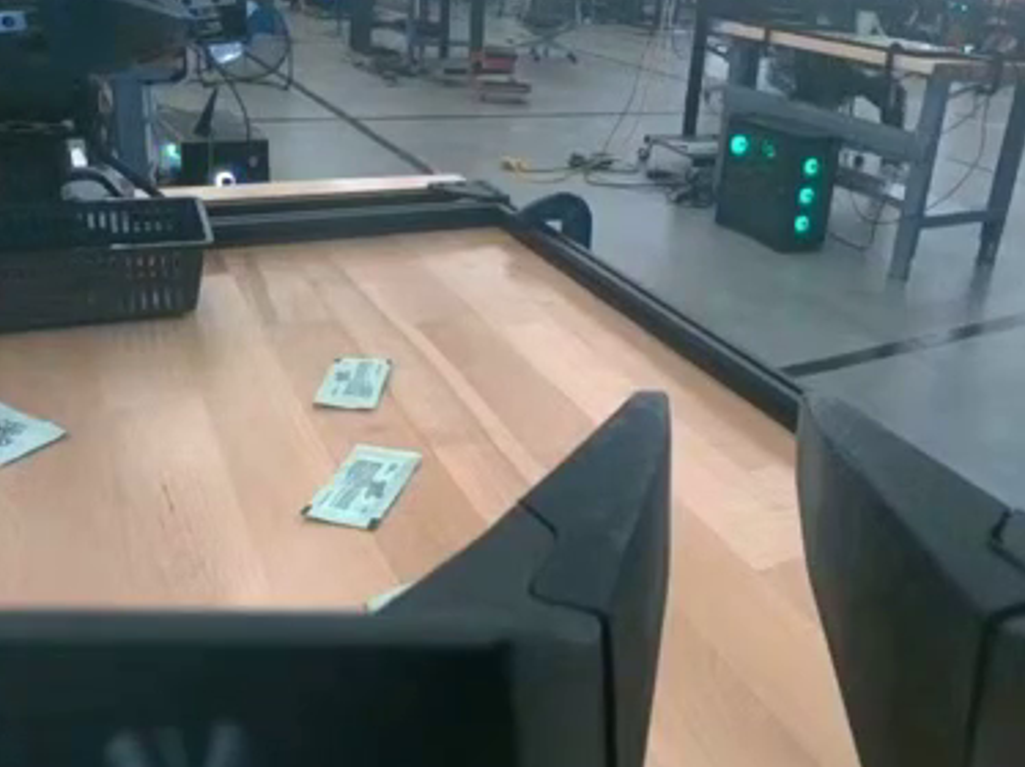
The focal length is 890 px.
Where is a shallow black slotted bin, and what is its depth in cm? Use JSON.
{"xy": [67, 261], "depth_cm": 52.4}
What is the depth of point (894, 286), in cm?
329.1
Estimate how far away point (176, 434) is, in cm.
45.0
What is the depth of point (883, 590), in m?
0.077
